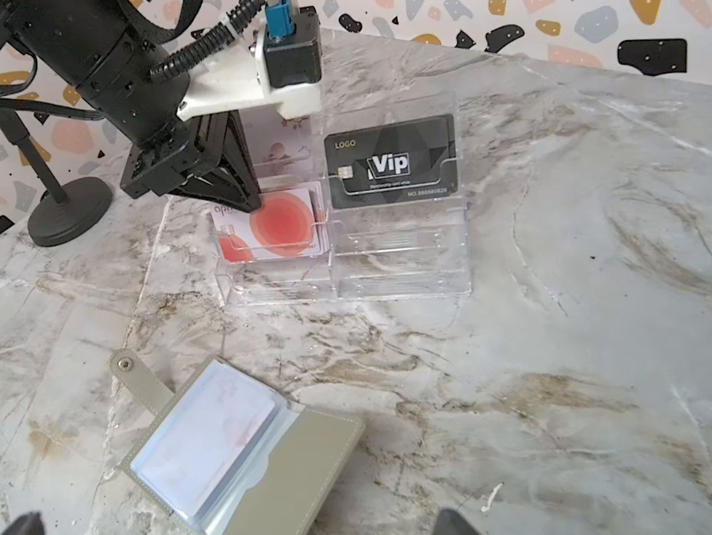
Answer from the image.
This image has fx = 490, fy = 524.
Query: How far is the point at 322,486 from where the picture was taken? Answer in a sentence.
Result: It's 267 mm away.
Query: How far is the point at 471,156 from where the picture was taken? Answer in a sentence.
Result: It's 494 mm away.
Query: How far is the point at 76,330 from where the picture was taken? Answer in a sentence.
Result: It's 429 mm away.
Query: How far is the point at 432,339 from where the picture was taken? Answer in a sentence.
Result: It's 367 mm away.
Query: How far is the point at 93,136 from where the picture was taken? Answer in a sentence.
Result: It's 683 mm away.
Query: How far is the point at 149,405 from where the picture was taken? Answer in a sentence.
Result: It's 351 mm away.
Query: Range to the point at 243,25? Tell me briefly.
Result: 257 mm.
